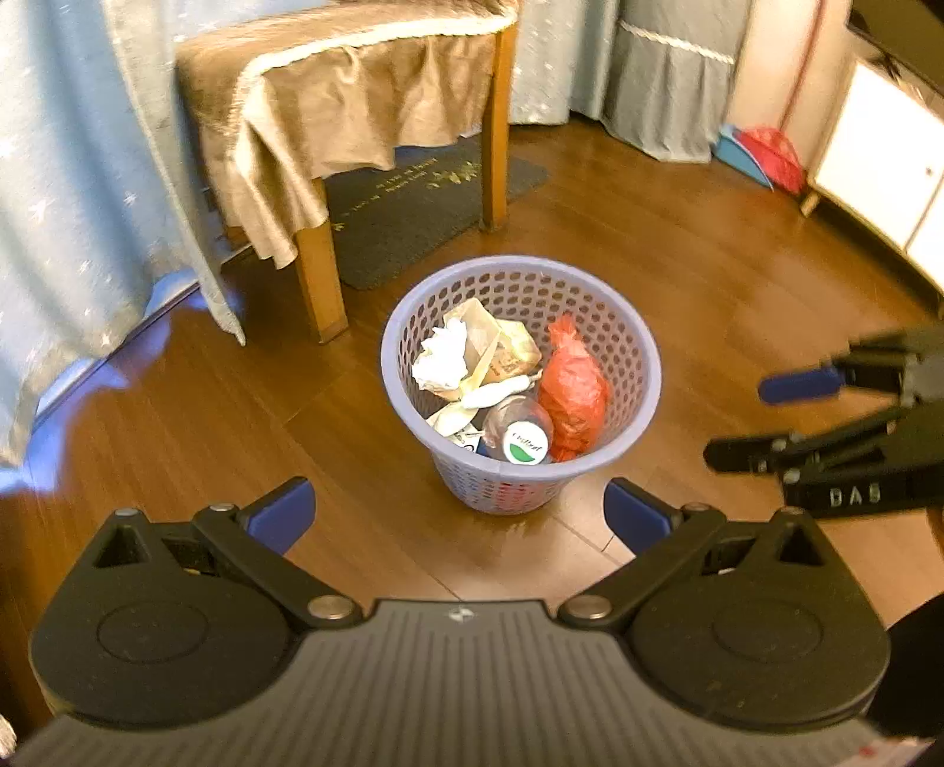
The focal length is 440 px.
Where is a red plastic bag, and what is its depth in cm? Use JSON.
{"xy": [575, 390], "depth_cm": 40.7}
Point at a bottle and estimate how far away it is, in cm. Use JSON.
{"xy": [519, 429], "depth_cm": 30.9}
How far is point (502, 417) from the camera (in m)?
0.356
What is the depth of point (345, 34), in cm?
32.1
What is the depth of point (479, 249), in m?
0.761
